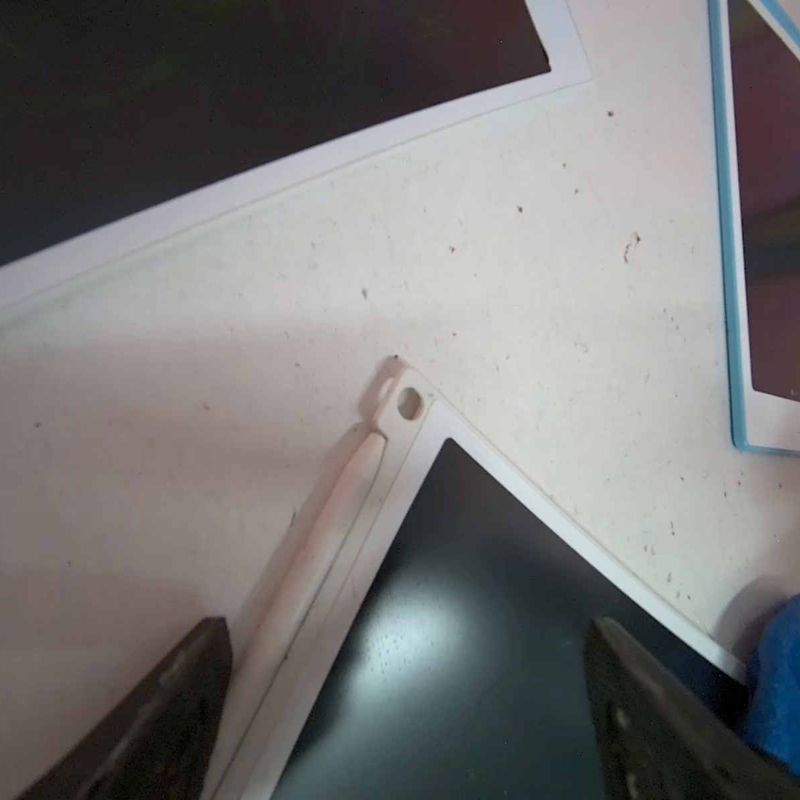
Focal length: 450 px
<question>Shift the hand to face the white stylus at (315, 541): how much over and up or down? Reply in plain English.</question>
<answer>Approximately 2.1 cm left and 0.8 cm up.</answer>
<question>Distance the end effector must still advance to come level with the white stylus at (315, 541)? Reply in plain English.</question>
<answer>It's 2.0 cm.</answer>
